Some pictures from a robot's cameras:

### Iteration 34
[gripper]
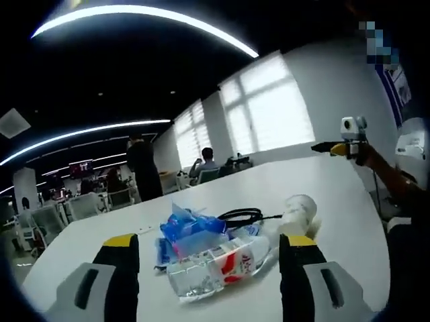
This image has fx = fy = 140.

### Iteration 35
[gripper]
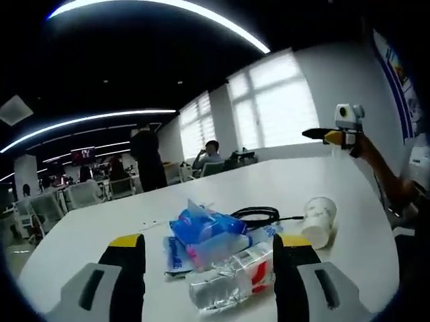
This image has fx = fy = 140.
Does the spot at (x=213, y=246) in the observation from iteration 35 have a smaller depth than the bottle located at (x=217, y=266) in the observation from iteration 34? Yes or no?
No.

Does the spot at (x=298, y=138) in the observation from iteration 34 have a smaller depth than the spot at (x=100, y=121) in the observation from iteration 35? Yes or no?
Yes.

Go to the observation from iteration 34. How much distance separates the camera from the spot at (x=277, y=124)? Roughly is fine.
7 ft.

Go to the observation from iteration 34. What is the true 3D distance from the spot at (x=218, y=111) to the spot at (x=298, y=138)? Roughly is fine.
6 ft.

